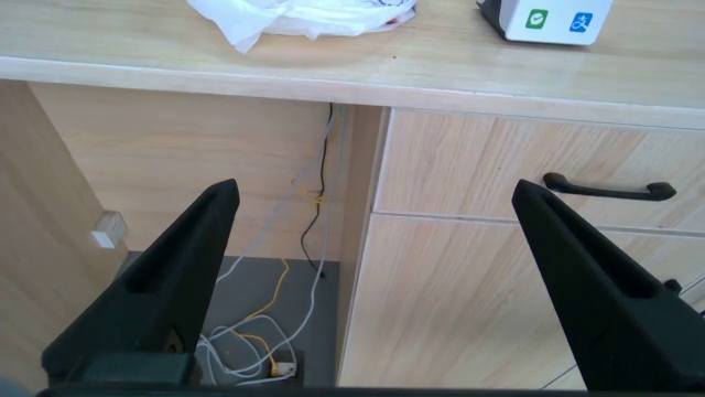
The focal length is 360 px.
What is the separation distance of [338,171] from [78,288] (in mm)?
823

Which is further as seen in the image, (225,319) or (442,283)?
(225,319)

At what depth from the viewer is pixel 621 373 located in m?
0.08

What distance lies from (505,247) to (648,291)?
39.1 cm

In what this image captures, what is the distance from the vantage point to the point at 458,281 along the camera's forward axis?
517 mm

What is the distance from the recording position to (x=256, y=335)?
1.11m

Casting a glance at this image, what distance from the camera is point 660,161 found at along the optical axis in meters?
0.34

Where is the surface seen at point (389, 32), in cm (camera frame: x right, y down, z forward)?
(3.7, -16.4, 33.7)

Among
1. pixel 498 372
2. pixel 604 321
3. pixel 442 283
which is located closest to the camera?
pixel 604 321

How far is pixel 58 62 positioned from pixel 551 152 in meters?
0.42

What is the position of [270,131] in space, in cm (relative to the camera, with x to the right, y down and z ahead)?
(-19.8, -18.7, 89.8)

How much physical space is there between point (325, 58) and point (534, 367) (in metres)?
0.76

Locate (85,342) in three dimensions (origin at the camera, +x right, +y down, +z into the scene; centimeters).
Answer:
(-5.0, 2.5, 6.7)

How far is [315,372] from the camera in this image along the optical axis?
105.9 cm

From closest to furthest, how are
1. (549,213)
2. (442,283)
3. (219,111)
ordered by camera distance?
(549,213) < (442,283) < (219,111)

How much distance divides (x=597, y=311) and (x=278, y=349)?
1.11 metres

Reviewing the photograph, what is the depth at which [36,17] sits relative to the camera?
0.33 meters

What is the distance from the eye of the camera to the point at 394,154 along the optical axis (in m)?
0.33

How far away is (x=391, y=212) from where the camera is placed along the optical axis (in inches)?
15.81

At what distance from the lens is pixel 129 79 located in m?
0.28

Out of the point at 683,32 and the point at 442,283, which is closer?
the point at 683,32

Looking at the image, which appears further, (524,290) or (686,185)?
(524,290)

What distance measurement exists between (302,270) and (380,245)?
2.736 ft
